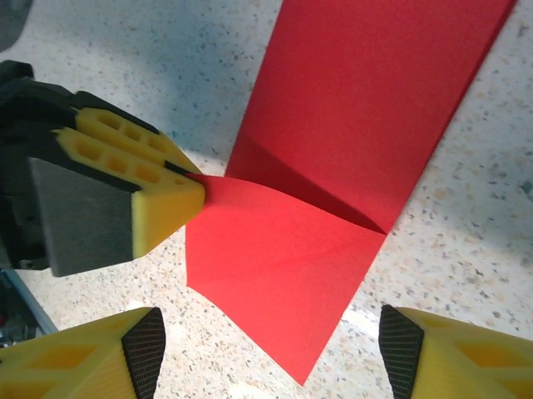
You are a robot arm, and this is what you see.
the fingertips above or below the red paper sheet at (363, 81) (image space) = below
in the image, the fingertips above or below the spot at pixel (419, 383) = above
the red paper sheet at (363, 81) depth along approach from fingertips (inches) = 3.2
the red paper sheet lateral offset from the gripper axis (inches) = right by 1.6
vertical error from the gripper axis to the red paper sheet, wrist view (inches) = up by 2.3
